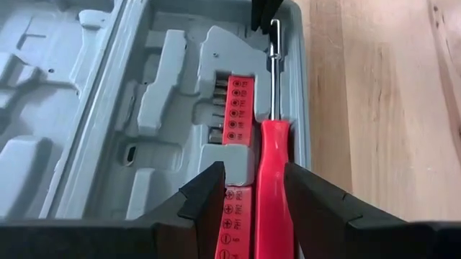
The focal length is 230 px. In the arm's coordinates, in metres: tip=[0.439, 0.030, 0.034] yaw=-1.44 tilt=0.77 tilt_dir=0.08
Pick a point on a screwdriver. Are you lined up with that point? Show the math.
Screwdriver: at (271, 173)
Where the gripper would land if lowered straight down: (250, 179)
Offset right in the image ~ 0.012 m
Offset up in the image ~ 0.004 m
Image right, in the arm's axes = (cos(yaw), sin(yaw)) = (cos(-1.44), sin(-1.44)) = (0.130, -0.991)
Image up, in the arm's axes = (-sin(yaw), cos(yaw)) = (0.991, 0.130)
Move = offset right * image right + offset up * image up = 0.012 * (0.130, -0.991) + 0.004 * (0.991, 0.130) = (0.006, -0.011) m
Target = tip + move = (0.439, 0.030) + (0.006, -0.011) = (0.445, 0.019) m
Distance to move = sqrt(0.006**2 + (-0.011)**2) = 0.013 m
Lined up (within 0.02 m)? 0.013 < 0.02, so yes
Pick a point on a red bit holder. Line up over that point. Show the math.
Red bit holder: at (239, 108)
Where the gripper would land if lowered straight down: (250, 179)
Offset right in the image ~ -0.005 m
Offset up in the image ~ 0.044 m
Image right, in the arm's axes = (cos(yaw), sin(yaw)) = (cos(-1.44), sin(-1.44)) = (0.130, -0.991)
Image up, in the arm's axes = (-sin(yaw), cos(yaw)) = (0.991, 0.130)
Move = offset right * image right + offset up * image up = -0.005 * (0.130, -0.991) + 0.044 * (0.991, 0.130) = (0.043, 0.011) m
Target = tip + move = (0.439, 0.030) + (0.043, 0.011) = (0.482, 0.041) m
Distance to move = sqrt(0.043**2 + 0.011**2) = 0.044 m
Lined up to begin with (within 0.02 m)? 0.044 >= 0.02, so no
